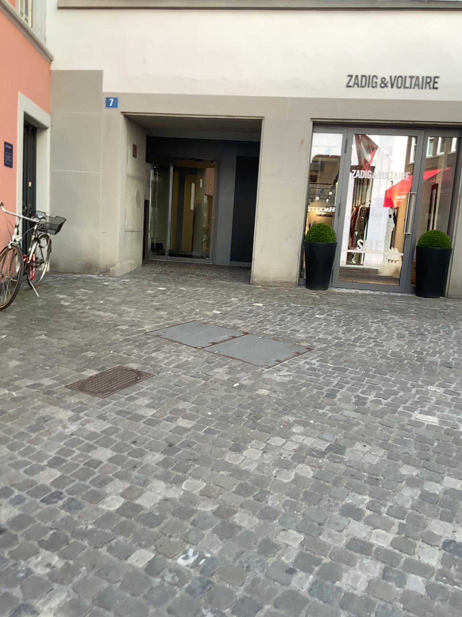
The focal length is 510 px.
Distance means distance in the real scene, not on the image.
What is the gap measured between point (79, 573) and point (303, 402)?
72.5 inches

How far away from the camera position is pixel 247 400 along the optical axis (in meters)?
3.31

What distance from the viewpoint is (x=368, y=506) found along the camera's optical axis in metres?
2.22

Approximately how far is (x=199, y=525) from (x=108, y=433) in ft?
3.06

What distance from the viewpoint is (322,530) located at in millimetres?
2049

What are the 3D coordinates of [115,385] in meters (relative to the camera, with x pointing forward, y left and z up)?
(3.47, 0.79, -0.53)

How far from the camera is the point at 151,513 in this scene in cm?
212

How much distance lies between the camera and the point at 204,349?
4336 mm

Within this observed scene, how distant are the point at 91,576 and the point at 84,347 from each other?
8.83 ft

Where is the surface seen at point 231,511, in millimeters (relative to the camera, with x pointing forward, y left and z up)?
(2150, 4, -855)

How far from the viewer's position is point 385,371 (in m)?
3.96

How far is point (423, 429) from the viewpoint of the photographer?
297cm

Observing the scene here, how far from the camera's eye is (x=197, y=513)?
2.12 meters

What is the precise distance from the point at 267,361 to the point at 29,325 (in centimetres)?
235

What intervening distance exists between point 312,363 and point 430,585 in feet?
7.68

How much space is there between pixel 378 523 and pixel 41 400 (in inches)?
83.1

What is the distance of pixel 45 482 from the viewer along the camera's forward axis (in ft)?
7.62

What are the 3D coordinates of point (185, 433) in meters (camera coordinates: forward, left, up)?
(2.81, 0.26, -0.70)
